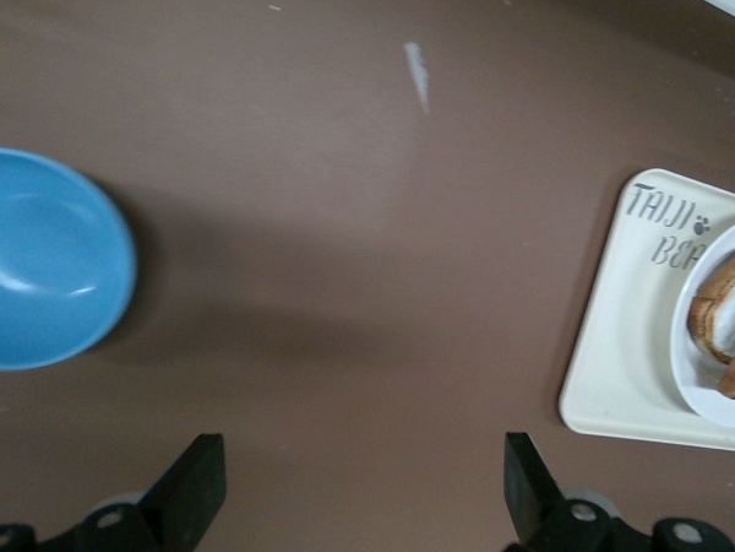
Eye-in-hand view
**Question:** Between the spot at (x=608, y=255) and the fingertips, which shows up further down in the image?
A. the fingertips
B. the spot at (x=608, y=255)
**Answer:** A.

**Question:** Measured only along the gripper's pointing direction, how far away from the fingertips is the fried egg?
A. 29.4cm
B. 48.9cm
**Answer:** A.

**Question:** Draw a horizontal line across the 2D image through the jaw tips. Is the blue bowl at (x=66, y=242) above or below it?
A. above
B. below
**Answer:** A.

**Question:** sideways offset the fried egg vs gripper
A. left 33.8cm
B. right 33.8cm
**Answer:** B.

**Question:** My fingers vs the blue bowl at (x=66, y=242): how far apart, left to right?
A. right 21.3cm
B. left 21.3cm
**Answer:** B.

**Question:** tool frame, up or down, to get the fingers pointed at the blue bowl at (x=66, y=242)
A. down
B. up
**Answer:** B.

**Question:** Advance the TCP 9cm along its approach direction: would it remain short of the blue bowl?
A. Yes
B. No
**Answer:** A.

